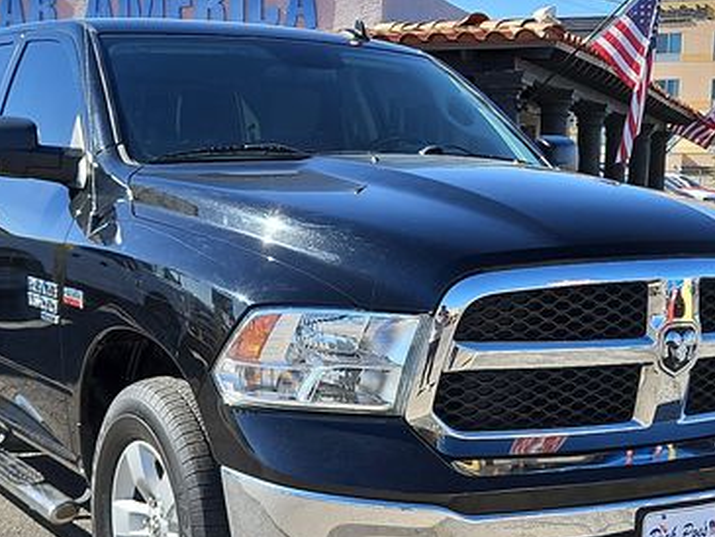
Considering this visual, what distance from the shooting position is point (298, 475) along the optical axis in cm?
261

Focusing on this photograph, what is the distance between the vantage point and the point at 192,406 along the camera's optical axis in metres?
3.01

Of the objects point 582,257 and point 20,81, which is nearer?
point 582,257

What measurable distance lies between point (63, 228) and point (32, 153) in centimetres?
26

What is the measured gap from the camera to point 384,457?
8.54 ft

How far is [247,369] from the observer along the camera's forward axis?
2775 millimetres

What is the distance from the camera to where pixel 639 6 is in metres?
13.4

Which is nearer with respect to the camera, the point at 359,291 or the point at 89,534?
the point at 359,291

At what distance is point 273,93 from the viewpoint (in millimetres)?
4200

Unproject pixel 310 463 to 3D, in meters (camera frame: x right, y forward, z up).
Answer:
(-0.11, 2.61, -0.45)

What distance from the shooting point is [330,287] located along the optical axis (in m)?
2.75

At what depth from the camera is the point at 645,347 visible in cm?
285

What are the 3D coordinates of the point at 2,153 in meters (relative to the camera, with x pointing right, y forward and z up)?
(-1.12, 3.59, 0.36)

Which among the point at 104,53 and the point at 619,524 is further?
the point at 104,53

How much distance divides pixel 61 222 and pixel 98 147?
27cm

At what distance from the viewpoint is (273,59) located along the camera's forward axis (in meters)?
4.35

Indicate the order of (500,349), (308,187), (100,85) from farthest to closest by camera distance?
(100,85)
(308,187)
(500,349)

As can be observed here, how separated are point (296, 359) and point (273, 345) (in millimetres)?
70

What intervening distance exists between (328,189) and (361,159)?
0.56 m

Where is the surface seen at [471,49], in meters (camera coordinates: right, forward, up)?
(1.23, 12.51, 2.36)

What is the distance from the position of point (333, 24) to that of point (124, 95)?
11291 mm

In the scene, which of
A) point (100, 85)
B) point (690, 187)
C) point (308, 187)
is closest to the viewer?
point (308, 187)

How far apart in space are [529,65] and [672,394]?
35.0ft
